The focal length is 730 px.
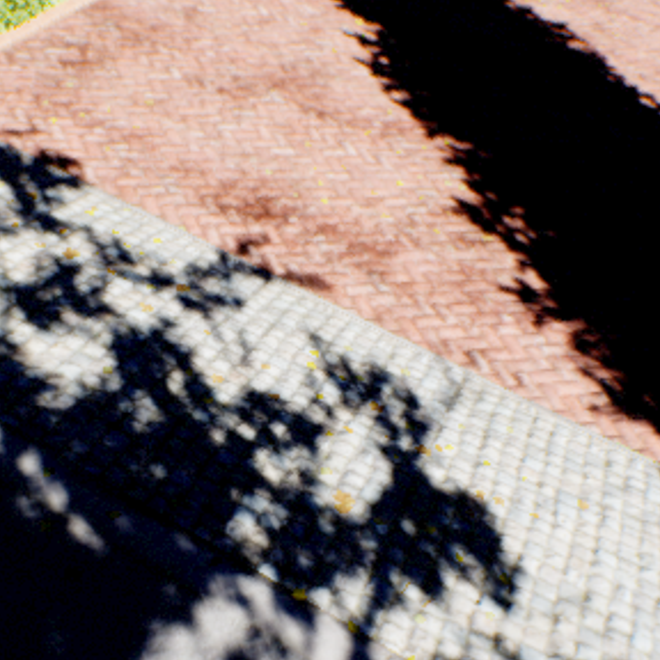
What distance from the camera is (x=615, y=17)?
52.6ft

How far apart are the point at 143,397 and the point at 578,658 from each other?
142 inches

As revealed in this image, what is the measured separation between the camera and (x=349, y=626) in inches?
177

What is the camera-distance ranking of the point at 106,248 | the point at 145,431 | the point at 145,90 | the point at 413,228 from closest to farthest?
the point at 145,431
the point at 106,248
the point at 413,228
the point at 145,90

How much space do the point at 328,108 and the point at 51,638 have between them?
8.09 meters

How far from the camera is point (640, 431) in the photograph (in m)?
7.21

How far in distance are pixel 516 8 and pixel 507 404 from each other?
1026cm

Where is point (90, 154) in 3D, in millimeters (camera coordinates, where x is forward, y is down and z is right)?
(8264, -1882, -2688)

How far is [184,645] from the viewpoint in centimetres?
404

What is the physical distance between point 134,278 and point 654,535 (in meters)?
4.95

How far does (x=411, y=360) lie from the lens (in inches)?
278

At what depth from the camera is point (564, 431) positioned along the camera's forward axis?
272 inches

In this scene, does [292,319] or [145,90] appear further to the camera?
[145,90]

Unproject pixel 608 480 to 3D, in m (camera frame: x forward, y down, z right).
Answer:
(6.52, 1.35, 2.37)

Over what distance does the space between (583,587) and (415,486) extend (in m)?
1.39

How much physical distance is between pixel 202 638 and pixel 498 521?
2.56 metres

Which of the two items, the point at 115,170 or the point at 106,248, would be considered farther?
the point at 115,170

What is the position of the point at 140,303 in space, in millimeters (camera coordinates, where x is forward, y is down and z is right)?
(6417, -199, -1686)

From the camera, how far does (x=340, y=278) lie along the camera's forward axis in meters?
7.77

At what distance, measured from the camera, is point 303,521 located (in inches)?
199

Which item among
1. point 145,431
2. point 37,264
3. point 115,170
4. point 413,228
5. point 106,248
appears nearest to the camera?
point 145,431

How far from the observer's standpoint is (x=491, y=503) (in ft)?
18.9
